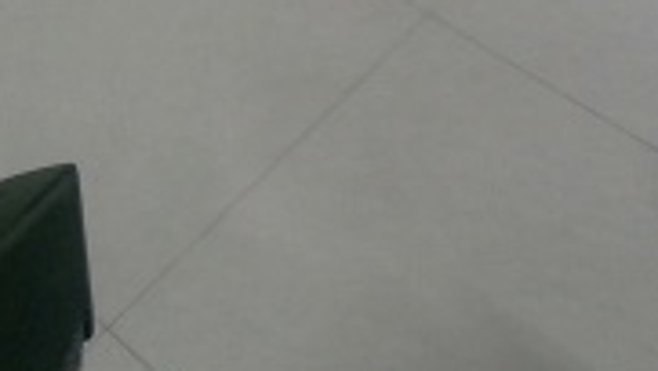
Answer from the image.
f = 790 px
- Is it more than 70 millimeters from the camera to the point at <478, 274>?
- yes
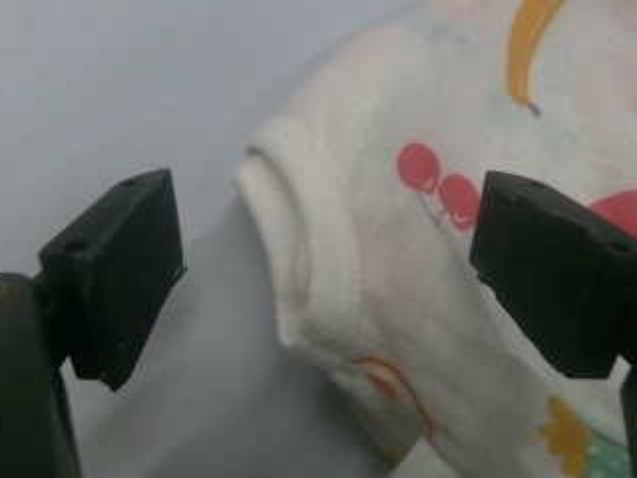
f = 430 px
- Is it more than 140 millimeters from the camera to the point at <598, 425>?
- no
